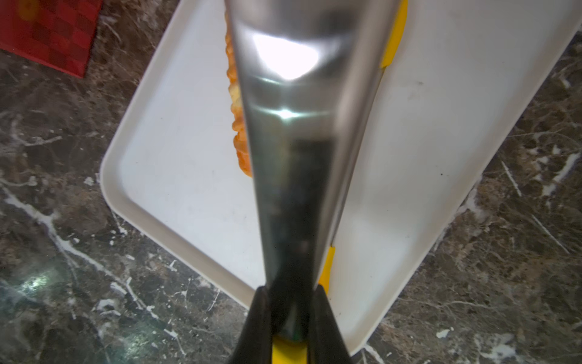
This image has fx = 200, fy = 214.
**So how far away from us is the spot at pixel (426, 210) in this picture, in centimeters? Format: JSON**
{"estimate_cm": 16.8}

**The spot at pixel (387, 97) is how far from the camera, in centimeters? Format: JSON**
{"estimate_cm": 16.6}

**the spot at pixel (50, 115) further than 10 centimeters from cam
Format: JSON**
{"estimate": true}

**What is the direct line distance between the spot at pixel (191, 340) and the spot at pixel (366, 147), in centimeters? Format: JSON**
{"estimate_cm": 23.4}

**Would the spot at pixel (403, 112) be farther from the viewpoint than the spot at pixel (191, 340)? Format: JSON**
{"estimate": false}

